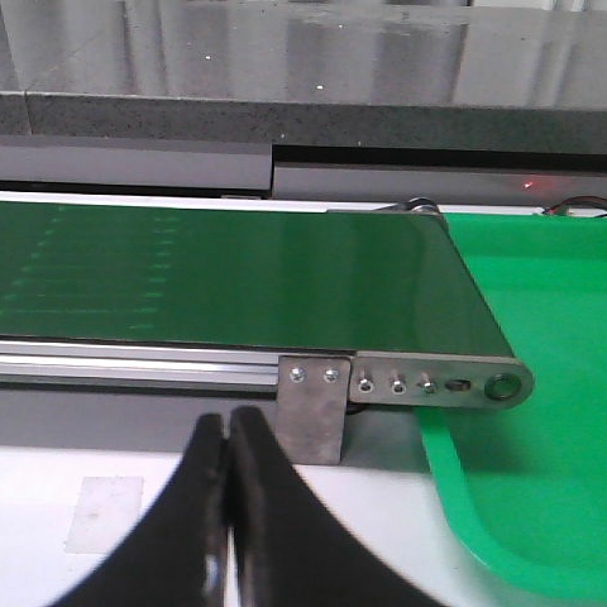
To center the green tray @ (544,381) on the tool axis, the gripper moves 18.8cm right and 11.3cm down.
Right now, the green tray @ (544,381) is 32.3cm from the gripper tips.
